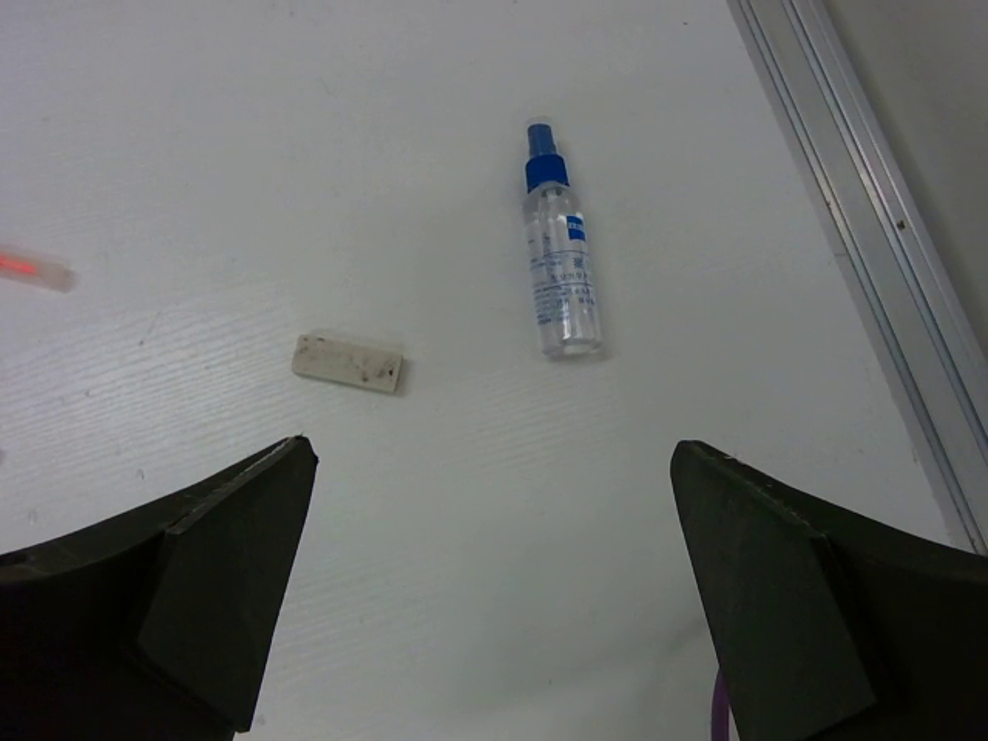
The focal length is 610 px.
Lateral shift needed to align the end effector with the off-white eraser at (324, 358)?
8.4 centimetres to the left

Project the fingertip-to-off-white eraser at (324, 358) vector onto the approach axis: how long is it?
about 12.3 centimetres

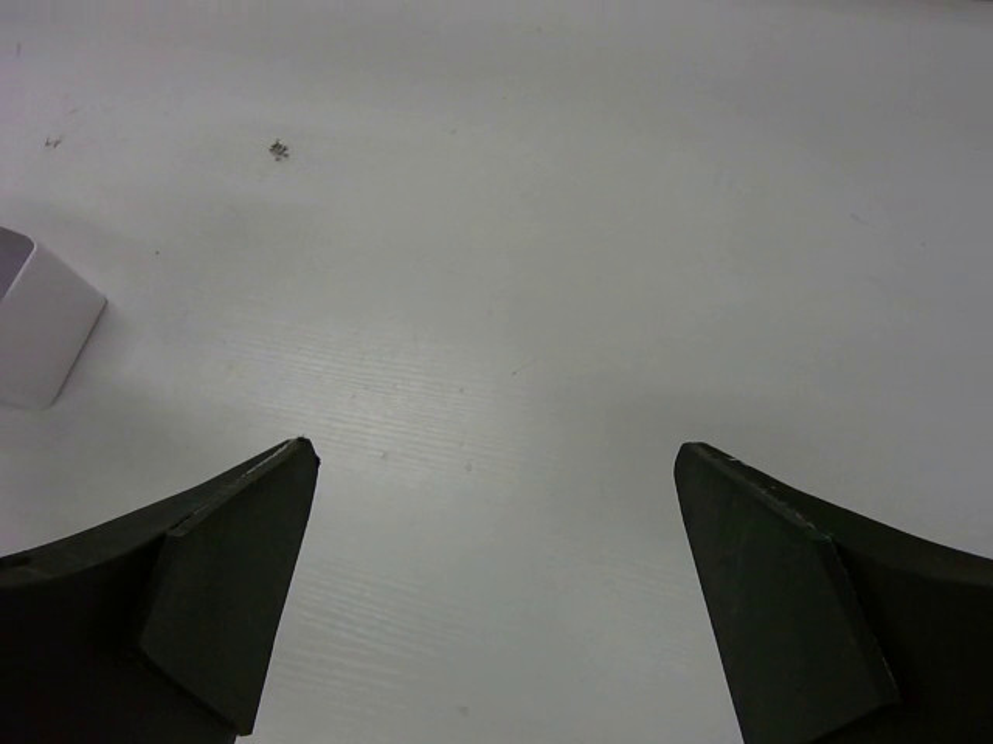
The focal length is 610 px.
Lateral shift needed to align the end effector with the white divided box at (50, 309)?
28.5 centimetres to the left

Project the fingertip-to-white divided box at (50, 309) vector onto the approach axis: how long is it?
about 20.1 centimetres

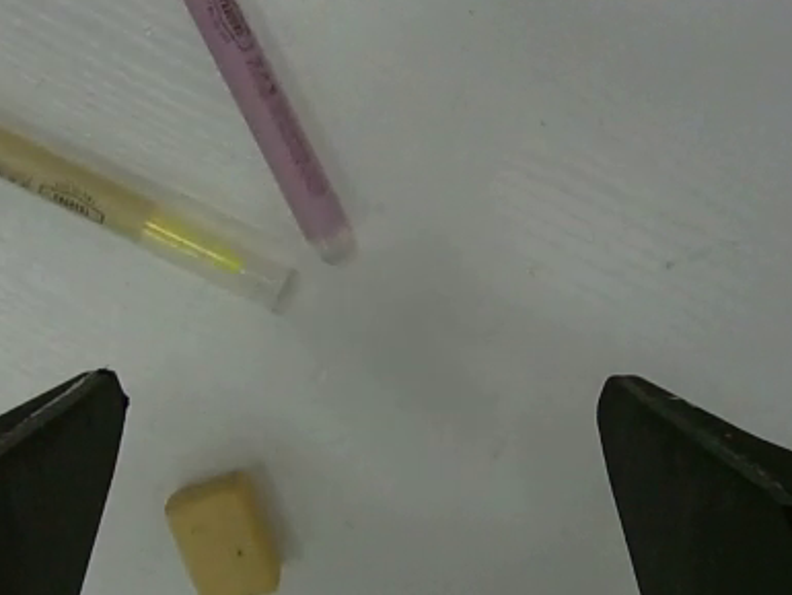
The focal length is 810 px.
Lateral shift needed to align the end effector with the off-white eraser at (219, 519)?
3.7 centimetres to the left

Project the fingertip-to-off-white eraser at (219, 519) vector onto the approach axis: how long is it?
about 1.2 centimetres

